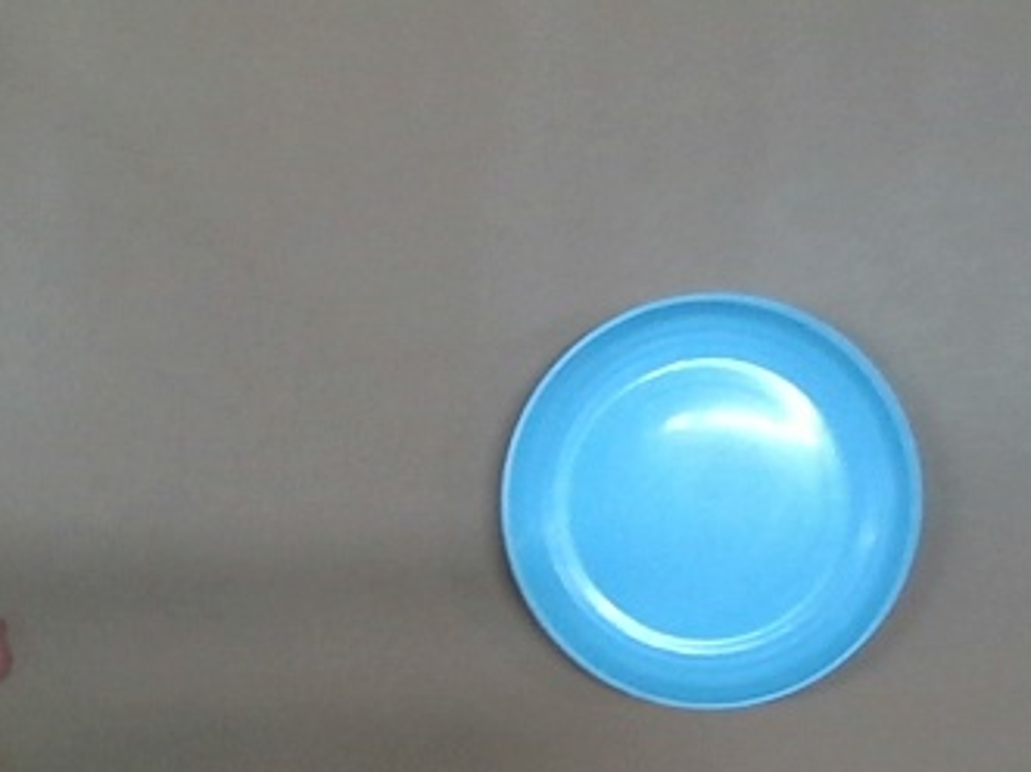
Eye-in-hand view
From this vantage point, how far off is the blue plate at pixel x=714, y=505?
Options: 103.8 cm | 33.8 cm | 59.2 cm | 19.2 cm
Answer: 59.2 cm
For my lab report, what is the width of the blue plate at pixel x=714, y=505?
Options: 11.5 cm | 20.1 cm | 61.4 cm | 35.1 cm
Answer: 20.1 cm
